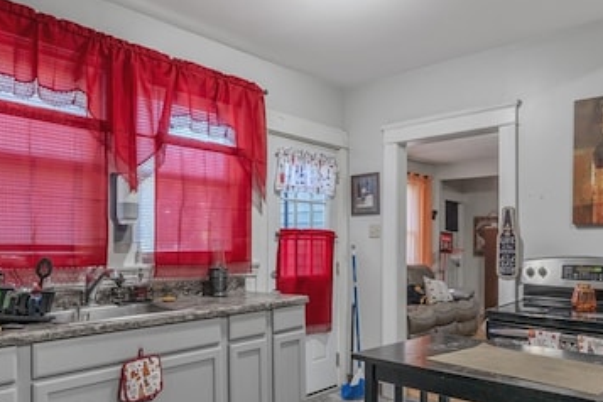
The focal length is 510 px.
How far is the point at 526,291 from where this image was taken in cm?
311

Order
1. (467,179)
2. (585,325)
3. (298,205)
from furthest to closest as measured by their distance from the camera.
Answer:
(467,179) > (298,205) > (585,325)

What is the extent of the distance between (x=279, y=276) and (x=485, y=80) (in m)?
2.00

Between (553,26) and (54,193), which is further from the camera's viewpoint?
(553,26)

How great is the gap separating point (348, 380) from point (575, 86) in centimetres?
270

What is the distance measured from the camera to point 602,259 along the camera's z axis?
2.84 metres

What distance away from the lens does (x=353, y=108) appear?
4333 mm

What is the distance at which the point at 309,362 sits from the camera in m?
3.88

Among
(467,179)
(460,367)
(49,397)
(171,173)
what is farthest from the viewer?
(467,179)

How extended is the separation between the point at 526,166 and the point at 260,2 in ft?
6.42

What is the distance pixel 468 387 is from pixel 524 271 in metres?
2.03

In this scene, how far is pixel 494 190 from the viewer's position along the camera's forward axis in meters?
8.24

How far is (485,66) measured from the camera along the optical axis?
356 cm

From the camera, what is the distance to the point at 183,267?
3.05 metres

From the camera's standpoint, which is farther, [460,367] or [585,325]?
[585,325]

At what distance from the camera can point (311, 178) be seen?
4009mm

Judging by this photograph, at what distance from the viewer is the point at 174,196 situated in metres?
3.01

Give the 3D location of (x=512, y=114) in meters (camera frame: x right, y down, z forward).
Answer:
(1.40, -0.57, 3.38)

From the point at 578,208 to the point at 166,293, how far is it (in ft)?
8.31

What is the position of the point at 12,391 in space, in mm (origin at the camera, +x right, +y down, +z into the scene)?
(-1064, 704, 1851)

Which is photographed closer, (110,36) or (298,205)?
(110,36)

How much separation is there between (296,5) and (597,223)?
2.17m

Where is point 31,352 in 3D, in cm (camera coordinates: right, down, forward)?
(-102, 58, 191)
